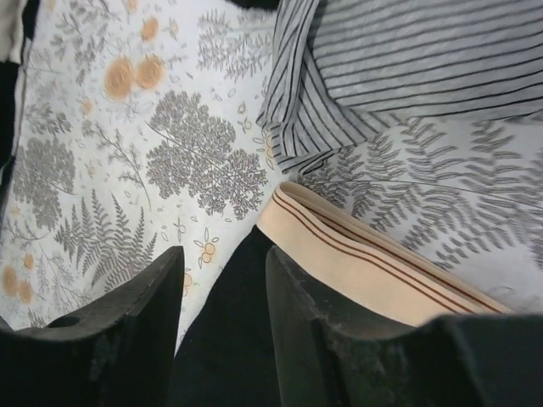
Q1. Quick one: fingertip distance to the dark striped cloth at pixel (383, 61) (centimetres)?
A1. I'd put it at 13.6 cm.

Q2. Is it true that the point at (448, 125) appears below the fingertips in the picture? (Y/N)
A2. N.

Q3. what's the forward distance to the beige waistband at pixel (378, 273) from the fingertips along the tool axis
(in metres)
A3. Looks like 0.021 m.

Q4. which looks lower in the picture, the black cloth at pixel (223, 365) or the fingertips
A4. In the picture, the black cloth at pixel (223, 365) appears lower than the fingertips.

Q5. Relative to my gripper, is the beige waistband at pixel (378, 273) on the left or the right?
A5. Looks like right.

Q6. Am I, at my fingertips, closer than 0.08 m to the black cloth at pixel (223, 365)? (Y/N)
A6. N

